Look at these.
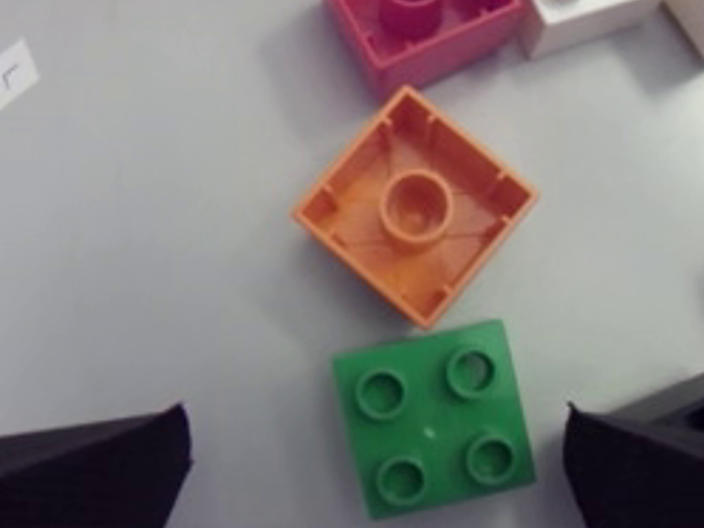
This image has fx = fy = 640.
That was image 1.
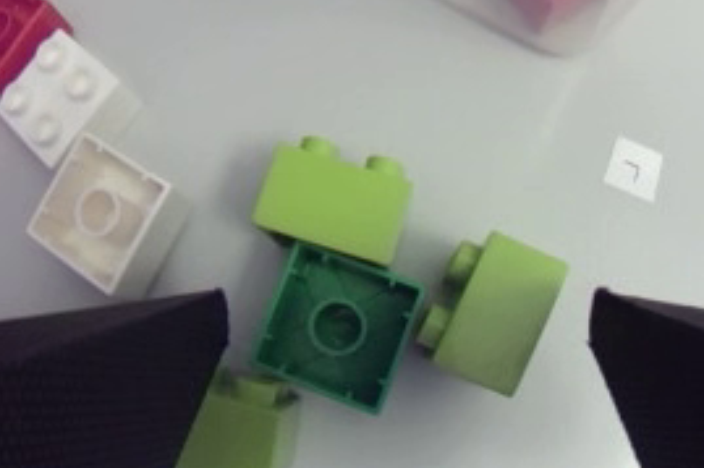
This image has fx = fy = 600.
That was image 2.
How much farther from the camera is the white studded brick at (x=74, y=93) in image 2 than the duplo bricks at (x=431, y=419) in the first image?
32 millimetres

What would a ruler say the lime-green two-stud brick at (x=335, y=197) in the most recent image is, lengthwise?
around 31 millimetres

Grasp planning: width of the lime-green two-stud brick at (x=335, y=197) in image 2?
around 19 millimetres

